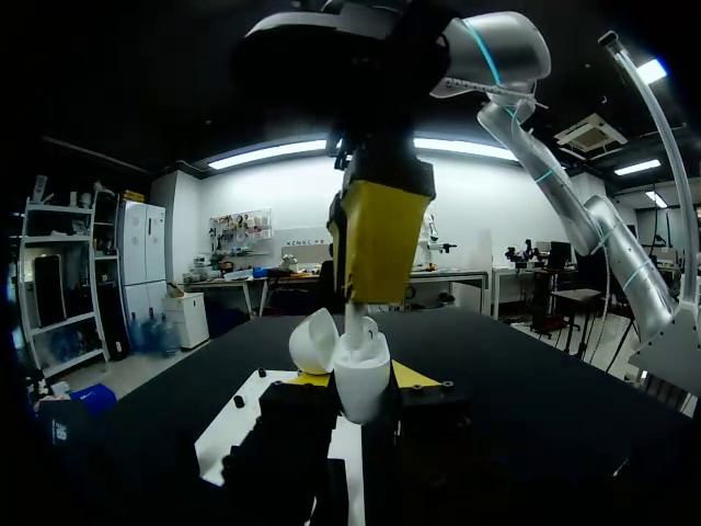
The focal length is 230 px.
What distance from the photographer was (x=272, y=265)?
10.060 ft

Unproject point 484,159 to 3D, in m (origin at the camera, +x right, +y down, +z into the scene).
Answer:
(1.916, -1.895, 3.060)

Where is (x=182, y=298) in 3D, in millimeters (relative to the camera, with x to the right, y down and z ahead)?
(-2012, 247, 1927)

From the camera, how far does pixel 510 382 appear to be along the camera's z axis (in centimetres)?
24.1

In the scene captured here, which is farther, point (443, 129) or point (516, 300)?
point (516, 300)

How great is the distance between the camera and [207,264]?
2.840 m

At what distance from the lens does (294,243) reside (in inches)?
121.05

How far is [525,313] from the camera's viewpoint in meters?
3.018

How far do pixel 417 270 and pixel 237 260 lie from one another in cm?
256.9

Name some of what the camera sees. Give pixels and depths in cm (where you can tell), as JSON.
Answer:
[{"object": "little white earbud", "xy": [354, 320]}, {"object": "small white earbud case", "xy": [363, 382], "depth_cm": 9.2}]

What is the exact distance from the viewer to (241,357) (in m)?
0.362

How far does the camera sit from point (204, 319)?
7.594ft

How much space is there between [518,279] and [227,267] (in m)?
4.425

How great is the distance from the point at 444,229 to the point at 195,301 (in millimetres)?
3361

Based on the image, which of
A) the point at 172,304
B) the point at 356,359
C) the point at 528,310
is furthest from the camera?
the point at 528,310

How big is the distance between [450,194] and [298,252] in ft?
7.618

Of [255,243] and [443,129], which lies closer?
[443,129]

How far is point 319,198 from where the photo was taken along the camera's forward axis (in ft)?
10.119
